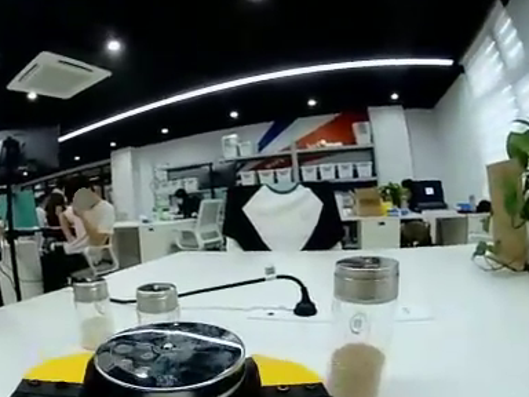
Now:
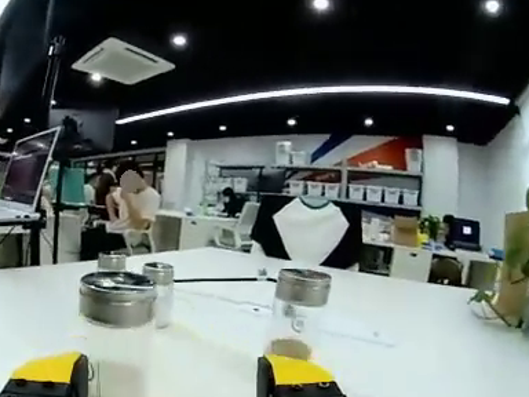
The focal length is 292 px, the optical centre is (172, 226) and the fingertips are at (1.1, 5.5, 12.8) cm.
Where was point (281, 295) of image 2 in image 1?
[345, 295]
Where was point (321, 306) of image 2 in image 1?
[393, 299]
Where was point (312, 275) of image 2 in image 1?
[370, 263]
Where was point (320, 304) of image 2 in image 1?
[392, 297]
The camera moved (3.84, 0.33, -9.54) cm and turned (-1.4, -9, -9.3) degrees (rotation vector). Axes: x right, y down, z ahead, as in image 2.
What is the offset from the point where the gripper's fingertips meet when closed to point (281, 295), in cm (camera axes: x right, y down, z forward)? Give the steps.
Same point in image 1: (345, 295)
Lens distortion: too large to triangulate
Depth ≈ 25.2 cm
Right of the camera ≈ 10.1 cm
Down from the camera ≈ 6.4 cm
From the fingertips = (right, down, depth) - fingertips = (10.1, 6.4, 25.2) - (1.1, 5.5, 12.8) = (9.0, 0.9, 12.4) cm
If I closed now, would that point be between the fingertips? no
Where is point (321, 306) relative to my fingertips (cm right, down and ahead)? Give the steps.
Same point in image 1: (393, 299)
Lens distortion: too large to triangulate
Depth ≈ 23.3 cm
Right of the camera ≈ 13.5 cm
Down from the camera ≈ 7.3 cm
From the fingertips = (right, down, depth) - fingertips = (13.5, 7.3, 23.3) - (1.1, 5.5, 12.8) = (12.4, 1.8, 10.5) cm
If I closed now, would that point be between the fingertips? no
